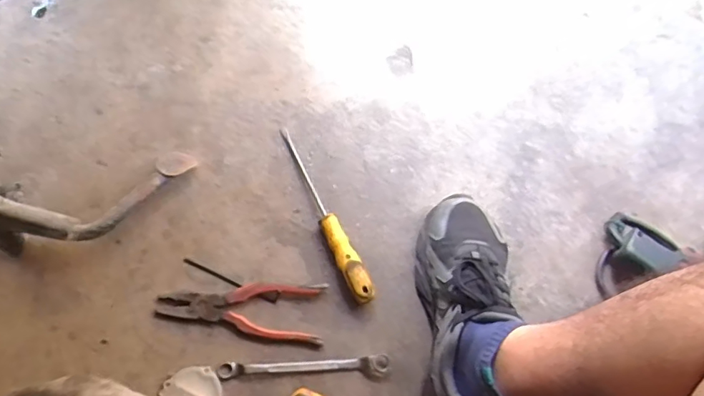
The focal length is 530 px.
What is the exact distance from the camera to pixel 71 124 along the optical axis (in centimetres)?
69.5

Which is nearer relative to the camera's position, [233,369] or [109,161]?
[233,369]

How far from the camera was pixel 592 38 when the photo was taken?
777mm

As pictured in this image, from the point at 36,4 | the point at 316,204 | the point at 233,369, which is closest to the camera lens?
the point at 233,369

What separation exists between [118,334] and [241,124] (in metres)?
0.300

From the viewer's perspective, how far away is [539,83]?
2.570ft

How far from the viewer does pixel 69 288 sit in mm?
630

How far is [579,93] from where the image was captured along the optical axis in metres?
0.772

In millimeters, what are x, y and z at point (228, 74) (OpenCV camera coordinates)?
(-171, -171, 732)

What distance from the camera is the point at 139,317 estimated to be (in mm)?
626

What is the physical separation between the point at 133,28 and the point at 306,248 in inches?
15.64

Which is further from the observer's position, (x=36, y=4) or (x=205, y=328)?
(x=36, y=4)

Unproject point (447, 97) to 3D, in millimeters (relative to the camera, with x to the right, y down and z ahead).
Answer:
(134, -141, 743)

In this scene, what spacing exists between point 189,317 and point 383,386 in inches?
9.53

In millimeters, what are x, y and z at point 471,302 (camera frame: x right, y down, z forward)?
(124, 108, 549)

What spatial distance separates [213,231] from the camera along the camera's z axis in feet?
2.176

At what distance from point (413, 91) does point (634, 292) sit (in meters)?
0.444

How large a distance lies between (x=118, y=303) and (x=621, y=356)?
0.534m

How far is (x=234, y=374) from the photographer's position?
60.8 cm

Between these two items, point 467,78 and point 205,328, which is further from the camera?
point 467,78

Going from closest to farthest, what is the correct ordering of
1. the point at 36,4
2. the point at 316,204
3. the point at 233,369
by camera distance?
the point at 233,369 < the point at 316,204 < the point at 36,4

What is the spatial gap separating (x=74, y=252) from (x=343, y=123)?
375 millimetres

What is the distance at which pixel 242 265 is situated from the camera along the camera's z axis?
0.661 metres
